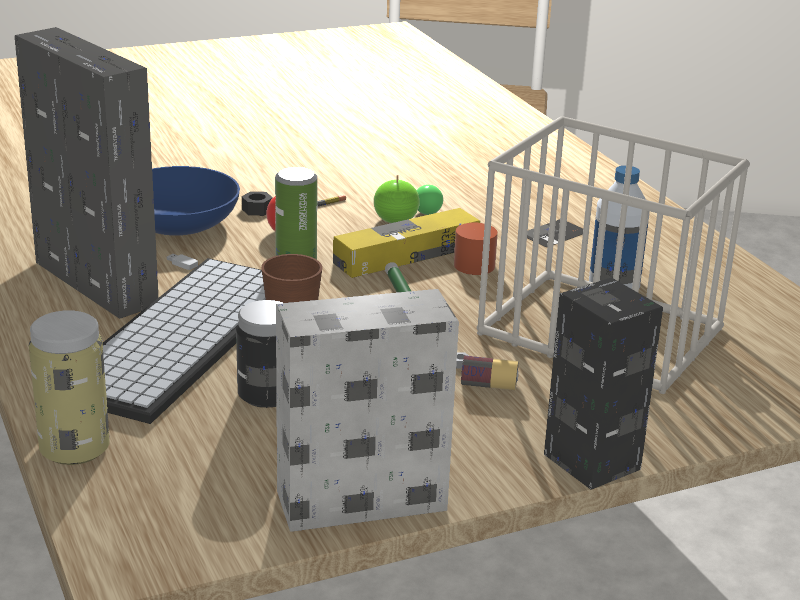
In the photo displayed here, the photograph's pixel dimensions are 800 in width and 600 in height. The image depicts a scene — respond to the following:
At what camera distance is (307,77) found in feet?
8.208

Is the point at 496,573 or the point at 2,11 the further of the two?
the point at 2,11

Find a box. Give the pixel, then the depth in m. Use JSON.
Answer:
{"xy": [89, 168], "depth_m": 1.625}

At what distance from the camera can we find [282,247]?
177.8 centimetres

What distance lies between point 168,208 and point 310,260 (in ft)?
1.345

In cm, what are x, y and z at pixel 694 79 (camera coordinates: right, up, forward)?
(83.7, 62.7, 397.4)

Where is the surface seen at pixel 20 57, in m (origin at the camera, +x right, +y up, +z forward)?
(-0.453, 0.290, 1.671)

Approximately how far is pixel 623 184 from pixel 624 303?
420 mm

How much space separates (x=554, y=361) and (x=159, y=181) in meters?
0.793

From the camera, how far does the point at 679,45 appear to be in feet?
12.908

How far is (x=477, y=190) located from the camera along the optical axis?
6.792 feet

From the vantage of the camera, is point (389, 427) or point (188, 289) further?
point (188, 289)

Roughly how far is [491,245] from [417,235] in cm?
9.9

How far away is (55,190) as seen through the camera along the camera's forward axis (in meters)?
1.705

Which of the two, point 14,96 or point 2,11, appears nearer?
point 14,96

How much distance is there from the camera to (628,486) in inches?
55.85

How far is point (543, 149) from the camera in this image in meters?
1.689

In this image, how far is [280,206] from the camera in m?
1.754
